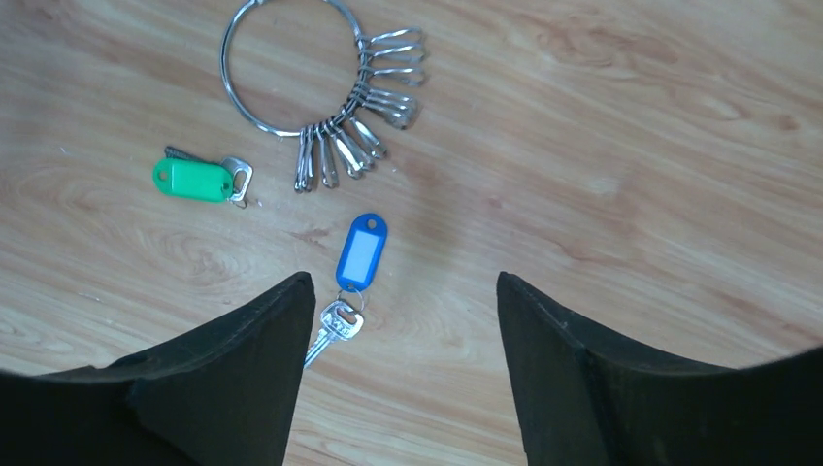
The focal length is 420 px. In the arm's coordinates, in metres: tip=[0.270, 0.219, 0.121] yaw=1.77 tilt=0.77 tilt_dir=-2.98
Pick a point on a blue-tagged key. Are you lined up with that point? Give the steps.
Blue-tagged key: at (370, 230)
Where the gripper would land if lowered straight down: (394, 242)
Error right in the picture: about -0.015 m
Error up in the picture: about 0.008 m
Picture right, in the arm's axes = (cos(yaw), sin(yaw)) = (cos(1.77), sin(1.77)) = (-0.198, 0.980)
Picture up, in the arm's axes = (-sin(yaw), cos(yaw)) = (-0.980, -0.198)
Move = error right * picture right + error up * picture up = -0.015 * (-0.198, 0.980) + 0.008 * (-0.980, -0.198) = (-0.005, -0.016) m
Goal = tip + move = (0.270, 0.219) + (-0.005, -0.016) = (0.265, 0.203) m
Distance to move = sqrt((-0.005)^2 + (-0.016)^2) = 0.017 m
Lined up (within 0.02 m)? 0.017 < 0.02, so yes
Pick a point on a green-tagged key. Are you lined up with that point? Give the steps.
Green-tagged key: at (192, 180)
Where the gripper would land if lowered straight down: (394, 242)
Error right in the picture: about -0.116 m
Error up in the picture: about 0.040 m
Picture right, in the arm's axes = (cos(yaw), sin(yaw)) = (cos(1.77), sin(1.77)) = (-0.198, 0.980)
Picture up, in the arm's axes = (-sin(yaw), cos(yaw)) = (-0.980, -0.198)
Move = error right * picture right + error up * picture up = -0.116 * (-0.198, 0.980) + 0.040 * (-0.980, -0.198) = (-0.016, -0.122) m
Goal = tip + move = (0.270, 0.219) + (-0.016, -0.122) = (0.254, 0.097) m
Distance to move = sqrt((-0.016)^2 + (-0.122)^2) = 0.123 m
Lined up (within 0.02 m)? 0.123 >= 0.02, so no
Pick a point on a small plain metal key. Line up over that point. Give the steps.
Small plain metal key: at (341, 319)
Where the gripper would land if lowered straight down: (394, 242)
Error right in the picture: about -0.034 m
Error up in the picture: about -0.047 m
Picture right, in the arm's axes = (cos(yaw), sin(yaw)) = (cos(1.77), sin(1.77)) = (-0.198, 0.980)
Picture up, in the arm's axes = (-sin(yaw), cos(yaw)) = (-0.980, -0.198)
Move = error right * picture right + error up * picture up = -0.034 * (-0.198, 0.980) + (-0.047) * (-0.980, -0.198) = (0.053, -0.024) m
Goal = tip + move = (0.270, 0.219) + (0.053, -0.024) = (0.323, 0.195) m
Distance to move = sqrt(0.053^2 + (-0.024)^2) = 0.058 m
Lined up already (within 0.02 m)? 0.058 >= 0.02, so no
